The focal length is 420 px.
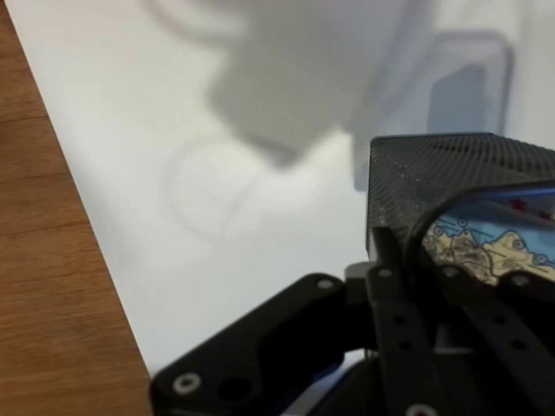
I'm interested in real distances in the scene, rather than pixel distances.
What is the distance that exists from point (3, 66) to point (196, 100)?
952 mm

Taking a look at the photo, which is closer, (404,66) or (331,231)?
(404,66)

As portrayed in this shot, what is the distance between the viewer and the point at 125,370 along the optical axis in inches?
52.88

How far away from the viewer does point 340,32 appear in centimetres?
26.5

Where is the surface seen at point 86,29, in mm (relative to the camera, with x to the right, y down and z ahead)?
(-115, -109, 270)

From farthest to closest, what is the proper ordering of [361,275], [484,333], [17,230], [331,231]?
[17,230]
[331,231]
[361,275]
[484,333]

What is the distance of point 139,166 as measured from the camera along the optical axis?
11.91 inches

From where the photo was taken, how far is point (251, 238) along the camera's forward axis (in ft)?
1.05

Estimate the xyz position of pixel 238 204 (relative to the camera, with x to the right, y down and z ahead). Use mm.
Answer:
(-28, -2, 311)

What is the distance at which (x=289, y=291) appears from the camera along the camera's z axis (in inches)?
4.64

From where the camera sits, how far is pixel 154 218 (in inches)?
12.51

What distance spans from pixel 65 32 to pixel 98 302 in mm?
1119

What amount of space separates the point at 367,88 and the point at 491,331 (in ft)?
0.71

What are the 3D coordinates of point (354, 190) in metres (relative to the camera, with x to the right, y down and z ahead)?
(0.056, -0.013, 0.302)

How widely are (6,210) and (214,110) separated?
3.563ft

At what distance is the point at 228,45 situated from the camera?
0.27 m

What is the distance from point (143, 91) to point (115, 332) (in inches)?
45.92

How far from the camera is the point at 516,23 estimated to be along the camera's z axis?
0.840ft

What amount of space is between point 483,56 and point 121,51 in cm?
23.0

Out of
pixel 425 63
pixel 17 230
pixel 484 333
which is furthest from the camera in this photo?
pixel 17 230

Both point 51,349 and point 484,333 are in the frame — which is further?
point 51,349

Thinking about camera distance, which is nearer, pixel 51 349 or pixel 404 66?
pixel 404 66

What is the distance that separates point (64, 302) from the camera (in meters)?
1.26
